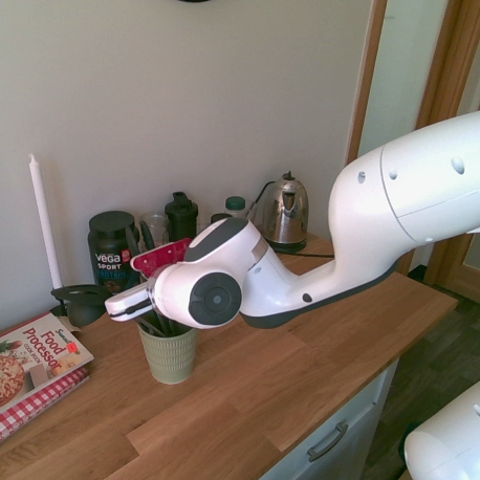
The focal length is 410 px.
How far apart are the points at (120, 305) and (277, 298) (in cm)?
24.7
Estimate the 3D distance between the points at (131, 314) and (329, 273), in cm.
31.0
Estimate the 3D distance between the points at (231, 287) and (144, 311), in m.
0.197
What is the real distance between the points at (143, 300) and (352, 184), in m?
0.368
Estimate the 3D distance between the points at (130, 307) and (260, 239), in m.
0.226
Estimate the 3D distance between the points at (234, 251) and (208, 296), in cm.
8.1
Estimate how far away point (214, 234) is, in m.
0.583
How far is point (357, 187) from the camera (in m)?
0.437
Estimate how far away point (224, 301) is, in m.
0.528
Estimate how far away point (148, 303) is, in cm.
65.5
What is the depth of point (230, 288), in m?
0.527
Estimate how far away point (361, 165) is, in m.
0.444
